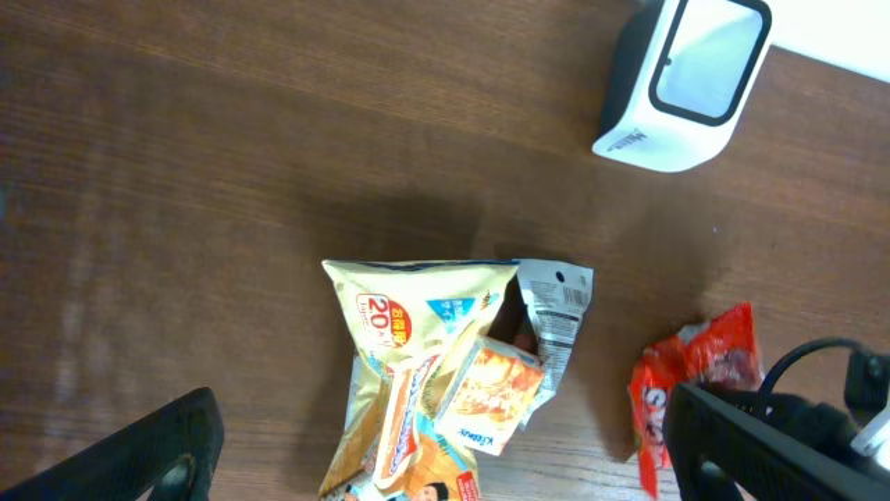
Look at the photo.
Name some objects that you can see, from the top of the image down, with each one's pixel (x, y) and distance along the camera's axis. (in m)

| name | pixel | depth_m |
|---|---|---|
| white black electronic device | [683, 73] | 0.317 |
| yellow snack bag | [412, 326] | 0.278 |
| yellow snack bag | [497, 383] | 0.307 |

